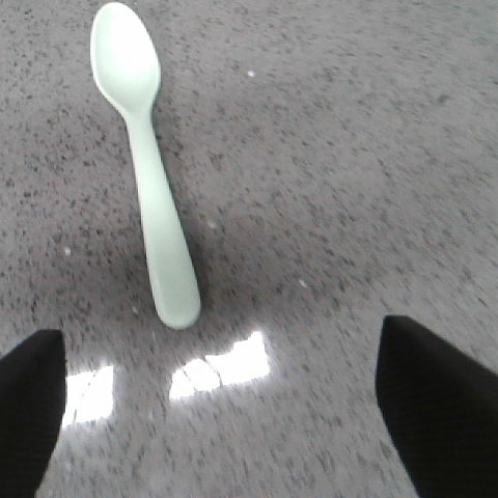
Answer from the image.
is the small pale mint-green plastic spoon at (123, 57) more right than the gripper fingers
Write 1 for yes and 0 for no.
0
Vertical misalignment, gripper frame, to the small pale mint-green plastic spoon at (123, 57): how much and which way in meters?
0.056 up
